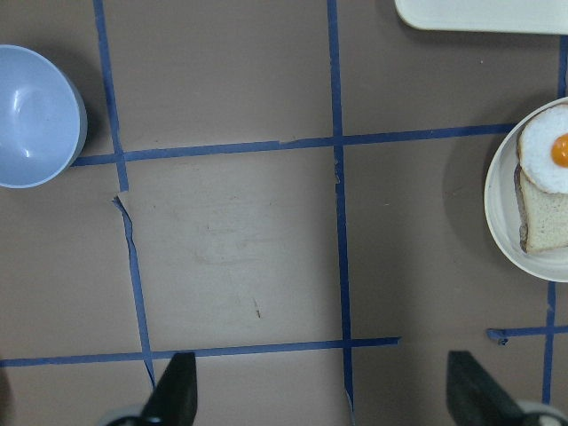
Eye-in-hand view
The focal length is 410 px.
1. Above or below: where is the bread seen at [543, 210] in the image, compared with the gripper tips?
above
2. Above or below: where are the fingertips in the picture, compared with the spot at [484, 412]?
above
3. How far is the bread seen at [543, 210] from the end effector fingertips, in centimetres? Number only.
38.9
